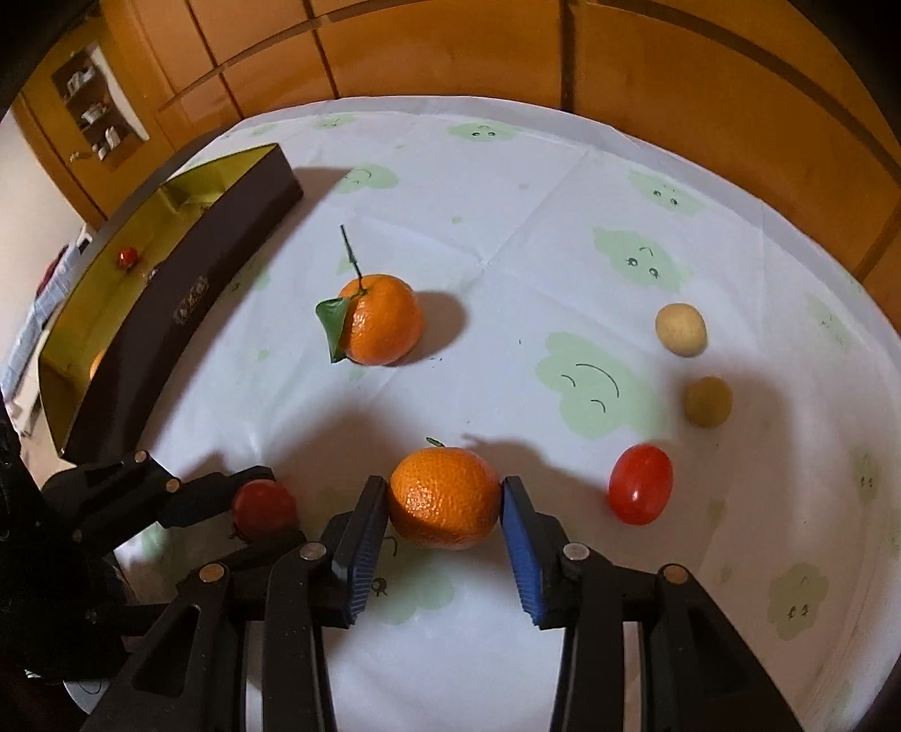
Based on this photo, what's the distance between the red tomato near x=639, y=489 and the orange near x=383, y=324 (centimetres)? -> 11.9 centimetres
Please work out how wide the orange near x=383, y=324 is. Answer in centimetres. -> 3.3 centimetres
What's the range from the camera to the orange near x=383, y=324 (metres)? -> 0.138 metres
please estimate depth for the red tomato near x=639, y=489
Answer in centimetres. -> 10.9 centimetres
